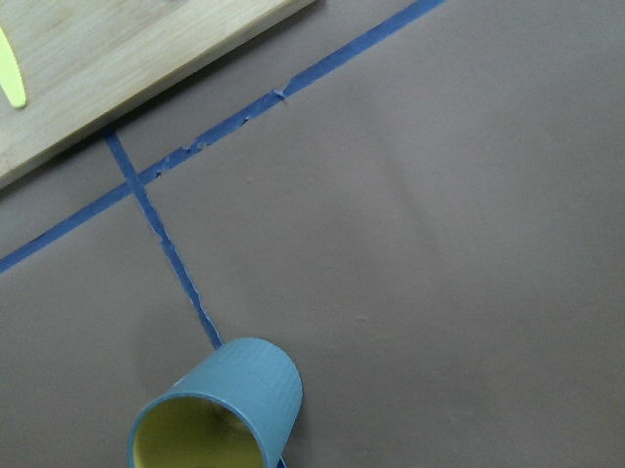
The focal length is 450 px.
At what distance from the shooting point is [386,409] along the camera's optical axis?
32.1 centimetres

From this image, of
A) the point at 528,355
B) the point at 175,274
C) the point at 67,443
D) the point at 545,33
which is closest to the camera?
the point at 545,33

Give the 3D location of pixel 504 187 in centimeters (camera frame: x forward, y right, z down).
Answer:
(29.2, 12.3, -2.9)

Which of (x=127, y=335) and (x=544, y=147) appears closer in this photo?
(x=544, y=147)

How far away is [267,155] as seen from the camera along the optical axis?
1.043 ft

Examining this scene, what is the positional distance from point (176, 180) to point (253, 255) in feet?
0.261

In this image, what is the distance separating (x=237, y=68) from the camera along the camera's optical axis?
0.315m

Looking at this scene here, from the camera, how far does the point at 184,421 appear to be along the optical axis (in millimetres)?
301

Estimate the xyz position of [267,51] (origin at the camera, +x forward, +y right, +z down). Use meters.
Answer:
(0.310, -0.032, -0.125)

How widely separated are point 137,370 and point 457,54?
1.074ft

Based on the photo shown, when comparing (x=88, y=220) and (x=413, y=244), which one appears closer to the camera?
(x=413, y=244)

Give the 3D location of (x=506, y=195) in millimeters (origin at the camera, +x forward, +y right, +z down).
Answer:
(292, 124, -24)

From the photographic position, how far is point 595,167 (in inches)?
11.04

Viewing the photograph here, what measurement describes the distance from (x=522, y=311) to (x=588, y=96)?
14.1 centimetres

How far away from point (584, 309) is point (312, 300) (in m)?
0.179

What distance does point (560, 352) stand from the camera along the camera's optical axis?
296mm

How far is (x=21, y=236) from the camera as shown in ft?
1.186

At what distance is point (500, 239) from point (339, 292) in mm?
113

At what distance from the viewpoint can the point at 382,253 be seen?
31.0cm

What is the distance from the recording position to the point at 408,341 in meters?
0.313

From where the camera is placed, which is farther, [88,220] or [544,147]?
[88,220]

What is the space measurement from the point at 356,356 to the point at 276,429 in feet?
0.282

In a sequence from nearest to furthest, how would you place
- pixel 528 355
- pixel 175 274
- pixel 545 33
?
pixel 545 33 < pixel 528 355 < pixel 175 274
